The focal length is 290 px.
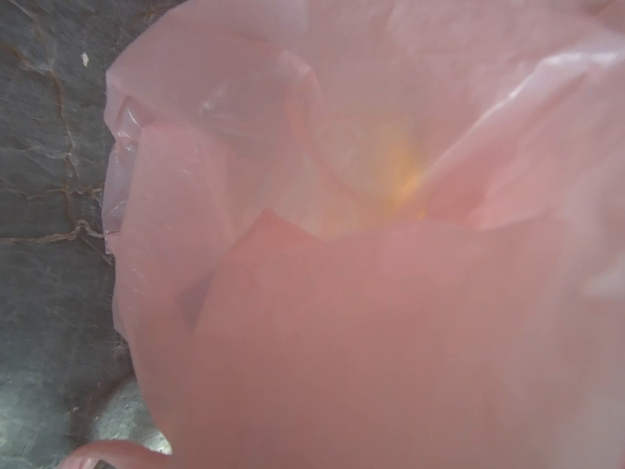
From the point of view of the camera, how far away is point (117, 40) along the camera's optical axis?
131 mm

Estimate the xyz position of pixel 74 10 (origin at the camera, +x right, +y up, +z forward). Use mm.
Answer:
(-110, 97, 122)

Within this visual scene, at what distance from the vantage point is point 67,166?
117 mm

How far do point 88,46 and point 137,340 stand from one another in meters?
0.130

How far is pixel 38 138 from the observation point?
0.113 meters

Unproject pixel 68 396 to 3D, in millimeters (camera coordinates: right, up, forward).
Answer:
(-104, -64, 114)

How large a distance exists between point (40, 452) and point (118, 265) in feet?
0.245

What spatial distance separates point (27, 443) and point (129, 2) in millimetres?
190

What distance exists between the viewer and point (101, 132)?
0.411ft

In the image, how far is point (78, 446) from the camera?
0.376 feet

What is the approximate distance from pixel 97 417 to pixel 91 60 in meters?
0.151

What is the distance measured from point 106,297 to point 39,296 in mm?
24

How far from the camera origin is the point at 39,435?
0.354ft

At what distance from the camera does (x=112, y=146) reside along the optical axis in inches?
5.00

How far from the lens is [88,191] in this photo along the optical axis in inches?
4.77

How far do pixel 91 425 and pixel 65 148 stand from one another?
114mm

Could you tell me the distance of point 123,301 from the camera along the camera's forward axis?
12.6cm

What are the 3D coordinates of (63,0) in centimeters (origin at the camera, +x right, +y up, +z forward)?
(-11.4, 10.0, 12.0)
